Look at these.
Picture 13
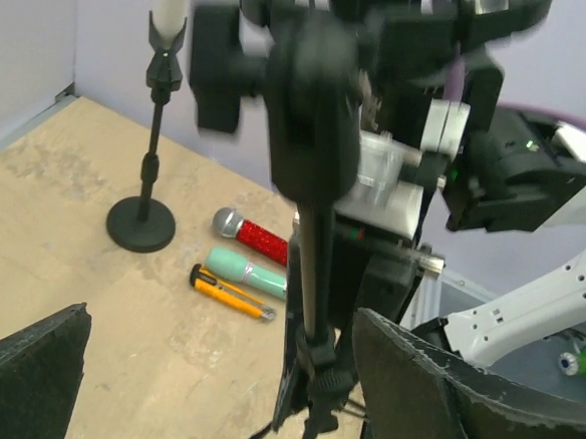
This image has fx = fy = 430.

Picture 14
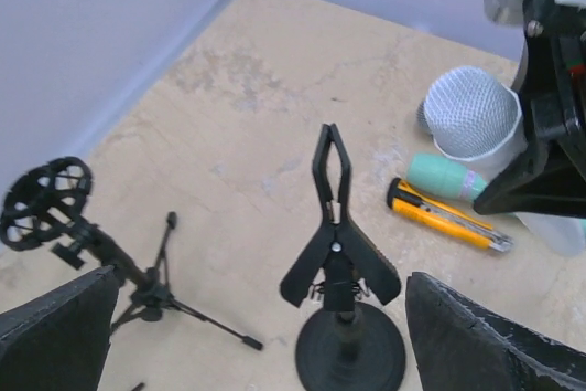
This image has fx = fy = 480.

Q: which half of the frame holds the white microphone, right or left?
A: right
